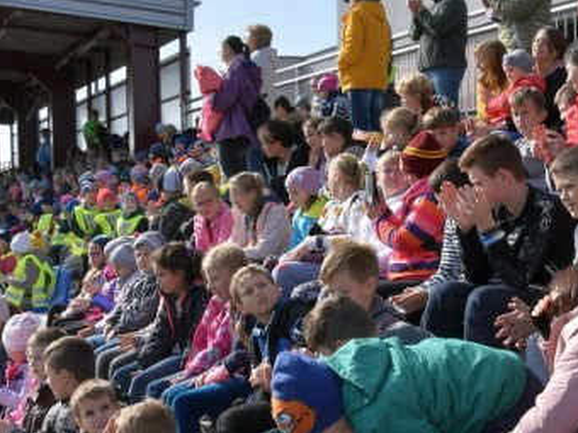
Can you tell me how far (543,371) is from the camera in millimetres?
4463

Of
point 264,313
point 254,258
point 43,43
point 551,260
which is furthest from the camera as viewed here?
point 43,43

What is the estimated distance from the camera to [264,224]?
8701 millimetres

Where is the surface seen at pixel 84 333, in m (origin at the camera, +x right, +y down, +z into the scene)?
(-1.74, 1.01, 10.04)

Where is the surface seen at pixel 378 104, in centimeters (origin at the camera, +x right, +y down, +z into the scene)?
(95, -119, 1225)

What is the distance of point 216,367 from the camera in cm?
660

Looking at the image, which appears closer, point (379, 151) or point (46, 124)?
point (379, 151)

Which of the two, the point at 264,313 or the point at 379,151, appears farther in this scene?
the point at 379,151

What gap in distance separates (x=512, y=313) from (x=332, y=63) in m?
15.5

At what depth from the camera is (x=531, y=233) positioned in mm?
5126

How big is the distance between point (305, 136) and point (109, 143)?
13.4 m

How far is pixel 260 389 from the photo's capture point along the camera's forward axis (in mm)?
5833

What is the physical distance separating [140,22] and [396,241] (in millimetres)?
16700

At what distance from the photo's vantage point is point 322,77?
1744 centimetres

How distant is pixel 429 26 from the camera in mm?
11247

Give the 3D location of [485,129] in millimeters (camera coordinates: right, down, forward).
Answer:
(1503, -669, 8729)

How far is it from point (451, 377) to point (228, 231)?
5.91 meters

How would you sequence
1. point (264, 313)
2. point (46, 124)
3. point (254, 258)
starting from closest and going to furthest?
point (264, 313)
point (254, 258)
point (46, 124)

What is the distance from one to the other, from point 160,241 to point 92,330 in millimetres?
993

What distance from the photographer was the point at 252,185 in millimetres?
9117

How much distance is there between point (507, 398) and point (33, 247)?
12434 millimetres

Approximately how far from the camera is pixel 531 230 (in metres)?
5.13

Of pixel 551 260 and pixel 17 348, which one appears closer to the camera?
pixel 551 260
